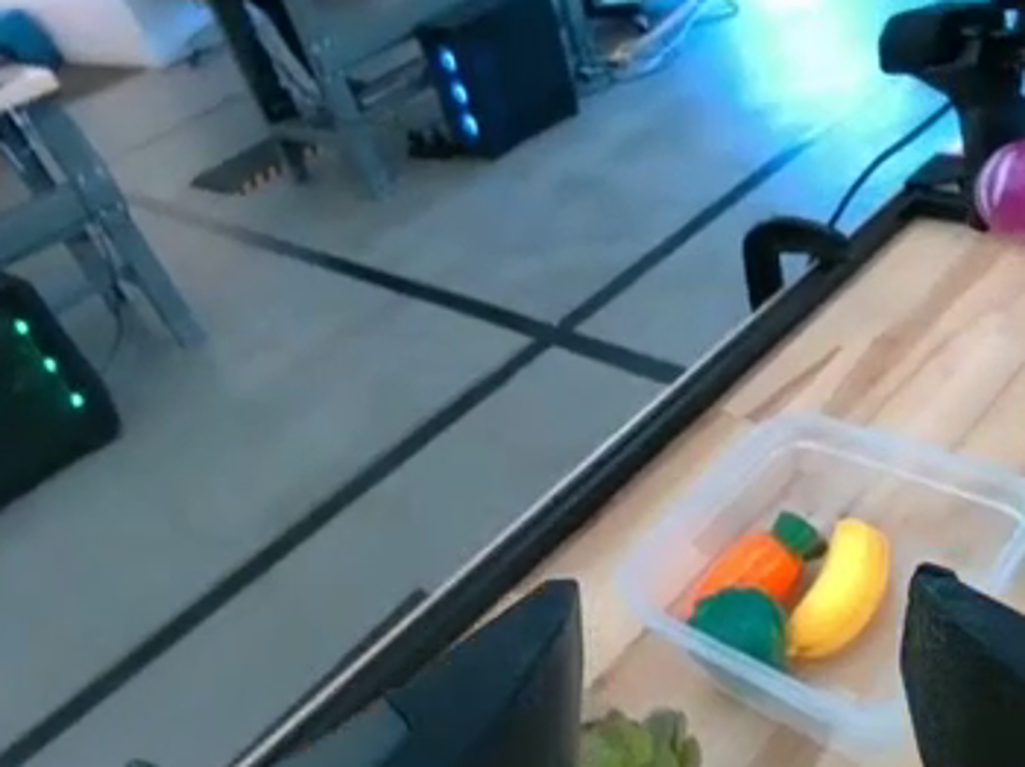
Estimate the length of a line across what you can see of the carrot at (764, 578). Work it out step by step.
True size ≈ 4.4 cm
Opposite edges: (731, 545), (789, 603)
Size in the image = √((789 - 731)² + (603 - 545)²) = 82 px
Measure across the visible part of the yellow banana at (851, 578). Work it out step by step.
True size ≈ 7.8 cm
Opposite edges: (811, 657), (875, 532)
Size in the image = √((875 - 811)² + (657 - 532)²) = 140 px
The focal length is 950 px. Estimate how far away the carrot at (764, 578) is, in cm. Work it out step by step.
Depth = focal length · true size / size in the image = 950 · 4.4 / 82 = 51.0 cm
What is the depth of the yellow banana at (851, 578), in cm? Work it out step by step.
Depth = focal length · true size / size in the image = 950 · 7.8 / 140 = 52.9 cm
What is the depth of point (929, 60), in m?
0.452
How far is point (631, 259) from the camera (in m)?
2.703
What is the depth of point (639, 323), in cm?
242.8
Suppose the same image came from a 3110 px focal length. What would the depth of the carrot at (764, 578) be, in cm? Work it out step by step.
Depth = focal length · true size / size in the image = 3110 · 4.4 / 82 = 166.9 cm
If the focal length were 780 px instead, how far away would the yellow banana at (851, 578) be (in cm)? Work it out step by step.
Depth = focal length · true size / size in the image = 780 · 7.8 / 140 = 43.5 cm
